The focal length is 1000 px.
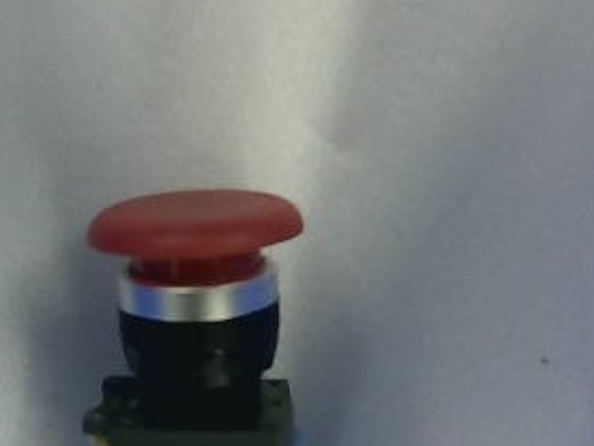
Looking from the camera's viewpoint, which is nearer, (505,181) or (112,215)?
(112,215)

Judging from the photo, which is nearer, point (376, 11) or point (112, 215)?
point (112, 215)

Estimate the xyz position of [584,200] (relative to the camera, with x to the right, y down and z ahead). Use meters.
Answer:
(0.057, -0.005, 0.209)

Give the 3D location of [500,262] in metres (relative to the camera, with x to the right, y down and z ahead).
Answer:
(0.041, 0.008, 0.210)

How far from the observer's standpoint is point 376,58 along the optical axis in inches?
7.87

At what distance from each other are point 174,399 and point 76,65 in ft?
0.222

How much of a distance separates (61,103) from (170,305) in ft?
0.165

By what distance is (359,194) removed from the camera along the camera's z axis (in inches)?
8.03

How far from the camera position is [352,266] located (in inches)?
8.12

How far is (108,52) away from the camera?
0.192 meters

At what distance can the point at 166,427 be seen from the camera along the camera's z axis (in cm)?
17.5

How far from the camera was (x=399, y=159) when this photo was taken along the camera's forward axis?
8.02 inches

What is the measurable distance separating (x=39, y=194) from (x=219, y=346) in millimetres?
52

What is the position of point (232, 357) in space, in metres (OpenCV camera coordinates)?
(-0.011, 0.023, 0.173)

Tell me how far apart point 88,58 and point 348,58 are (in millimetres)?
51

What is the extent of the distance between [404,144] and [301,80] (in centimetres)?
2.4

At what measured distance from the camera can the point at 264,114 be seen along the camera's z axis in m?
0.199

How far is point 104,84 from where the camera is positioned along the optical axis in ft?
0.634

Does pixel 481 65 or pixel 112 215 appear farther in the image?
pixel 481 65

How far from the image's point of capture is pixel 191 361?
17.3cm
